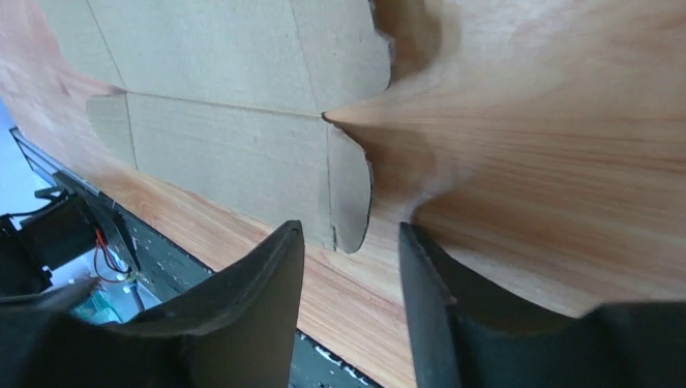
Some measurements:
the spot at pixel <476, 129> to the spot at pixel <683, 237> straight line (millimeters) = 50
depth at the spot at pixel <534, 184> (millimeters) = 108
Distance (the spot at pixel <145, 250>, the spot at pixel <534, 184>) (millimeters) = 405
camera depth of the spot at pixel <476, 129> (millimeters) = 111
the spot at pixel <683, 237> camera depth (millimeters) = 89
measured depth of the spot at pixel <264, 17> (millimeters) = 144
the spot at pixel <145, 250> camera range (millimeters) = 433
